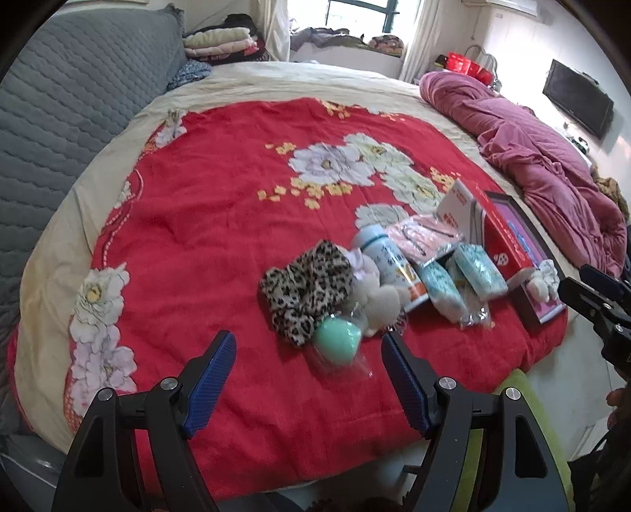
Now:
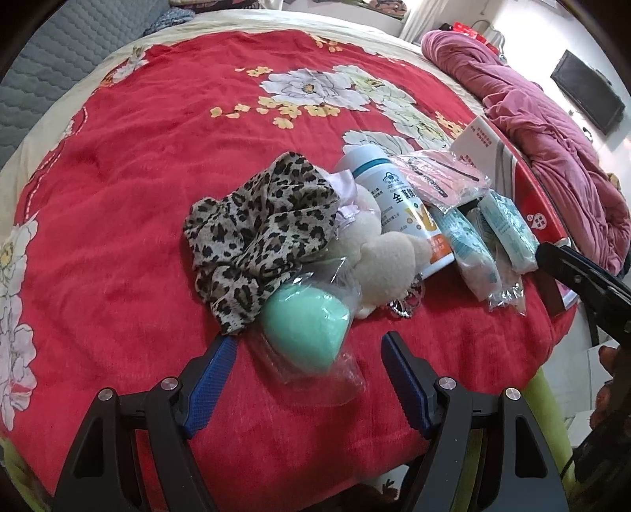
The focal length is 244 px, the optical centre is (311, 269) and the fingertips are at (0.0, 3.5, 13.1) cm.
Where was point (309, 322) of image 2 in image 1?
[340, 337]
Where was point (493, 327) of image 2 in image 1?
[465, 340]
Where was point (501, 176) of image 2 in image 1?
[474, 228]
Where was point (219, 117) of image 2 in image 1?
[265, 199]
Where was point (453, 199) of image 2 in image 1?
[430, 256]
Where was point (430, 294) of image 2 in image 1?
[413, 320]
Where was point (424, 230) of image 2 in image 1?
[408, 280]
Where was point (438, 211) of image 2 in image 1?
[419, 266]
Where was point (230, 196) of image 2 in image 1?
[288, 267]
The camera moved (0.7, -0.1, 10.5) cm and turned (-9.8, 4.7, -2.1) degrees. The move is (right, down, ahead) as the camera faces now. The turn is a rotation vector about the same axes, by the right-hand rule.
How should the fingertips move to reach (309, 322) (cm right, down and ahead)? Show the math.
Same point in image 1: (340, 337)
Lens distortion: too large to triangulate
Estimated depth ≈ 10.7 cm
Right of the camera = (x - centre x) · depth / focal length = (309 - 311) · 10.7 / 244 = -0.1 cm
Down from the camera = (y - centre y) · depth / focal length = (322 - 269) · 10.7 / 244 = 2.3 cm
From the fingertips = (right, down, depth) - fingertips = (-0.1, 2.3, 10.7) - (0.0, 3.5, 13.1) = (-0.1, -1.2, -2.4) cm
Would closing now pinch that exact spot? maybe
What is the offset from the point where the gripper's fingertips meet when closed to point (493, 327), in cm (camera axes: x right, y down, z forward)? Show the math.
Same point in image 1: (465, 340)
Lens distortion: too large to triangulate
Estimated depth ≈ 15.6 cm
Right of the camera ≈ 15.1 cm
Down from the camera ≈ 4.8 cm
From the fingertips = (right, down, depth) - fingertips = (15.1, 4.8, 15.6) - (0.0, 3.5, 13.1) = (15.1, 1.3, 2.5) cm
Would closing now pinch that exact spot? no
